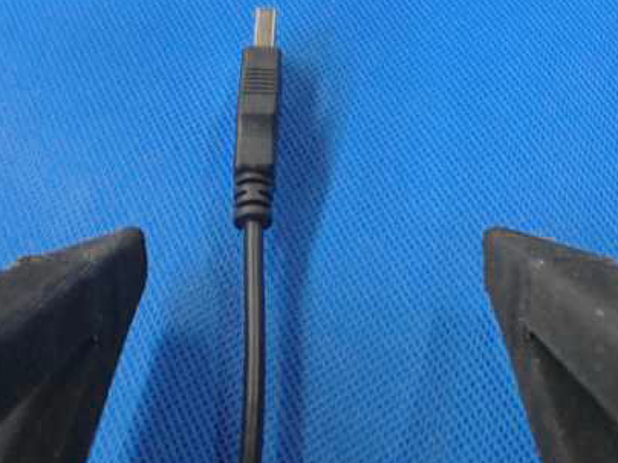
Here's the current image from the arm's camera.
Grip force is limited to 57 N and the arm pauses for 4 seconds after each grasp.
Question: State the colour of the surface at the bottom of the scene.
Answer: Blue

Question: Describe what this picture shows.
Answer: A black cable with a small metal-tipped connector lies on a blue textured surface between two dark gripper fingers.

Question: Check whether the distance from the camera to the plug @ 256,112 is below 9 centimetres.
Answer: No.

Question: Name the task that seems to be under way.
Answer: Picking up a cable

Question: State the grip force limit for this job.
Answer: The grip force limit is 57 N.

